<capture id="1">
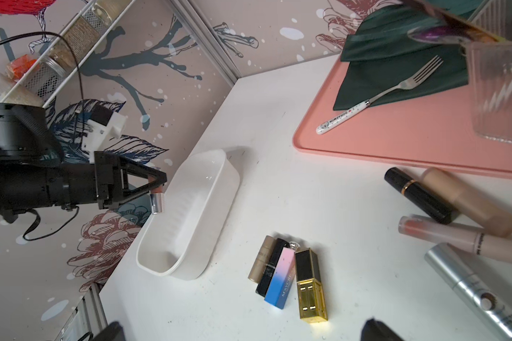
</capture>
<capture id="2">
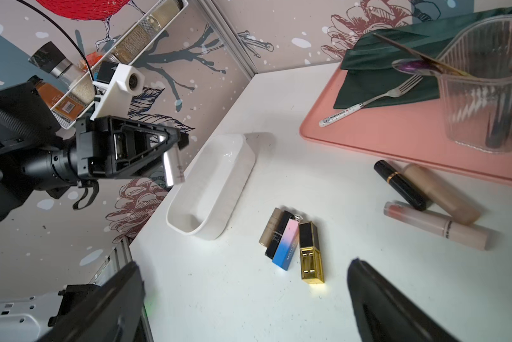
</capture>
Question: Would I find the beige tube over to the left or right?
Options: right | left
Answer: right

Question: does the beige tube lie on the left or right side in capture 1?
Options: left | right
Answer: right

